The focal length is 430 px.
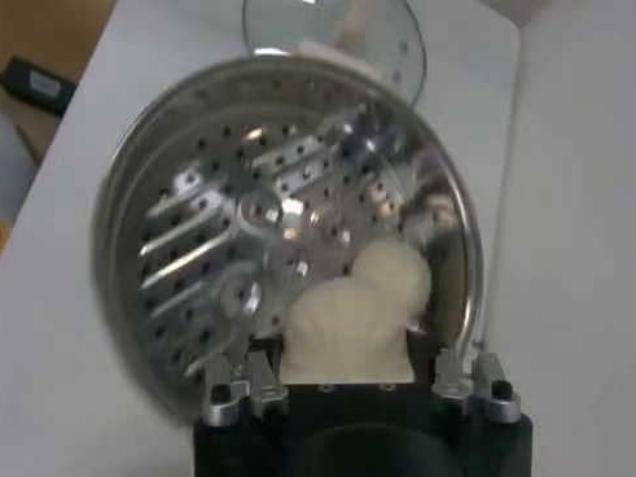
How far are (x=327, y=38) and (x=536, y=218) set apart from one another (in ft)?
1.316

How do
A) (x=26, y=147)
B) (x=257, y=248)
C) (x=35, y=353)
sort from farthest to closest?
1. (x=26, y=147)
2. (x=35, y=353)
3. (x=257, y=248)

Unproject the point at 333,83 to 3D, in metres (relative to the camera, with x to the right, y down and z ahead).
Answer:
(0.013, -0.128, 0.357)

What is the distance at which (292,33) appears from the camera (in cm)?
60.4

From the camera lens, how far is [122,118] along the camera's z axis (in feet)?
1.642

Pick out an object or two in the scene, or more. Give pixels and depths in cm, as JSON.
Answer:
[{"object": "steamer", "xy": [209, 248], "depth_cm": 35.4}]

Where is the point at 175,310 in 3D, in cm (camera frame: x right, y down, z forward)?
(-11.1, 5.6, 33.5)

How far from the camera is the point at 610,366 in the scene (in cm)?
45.2

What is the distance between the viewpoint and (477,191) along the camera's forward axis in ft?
2.159

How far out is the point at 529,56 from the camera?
748 mm

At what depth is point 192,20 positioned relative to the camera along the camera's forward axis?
0.557 metres

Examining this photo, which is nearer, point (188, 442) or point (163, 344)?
point (163, 344)

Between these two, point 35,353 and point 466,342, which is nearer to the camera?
point 466,342

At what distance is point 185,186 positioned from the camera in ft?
1.173

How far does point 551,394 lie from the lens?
1.634ft

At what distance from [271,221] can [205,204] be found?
58mm

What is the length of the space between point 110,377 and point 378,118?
37.3cm

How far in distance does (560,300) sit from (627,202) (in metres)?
0.140
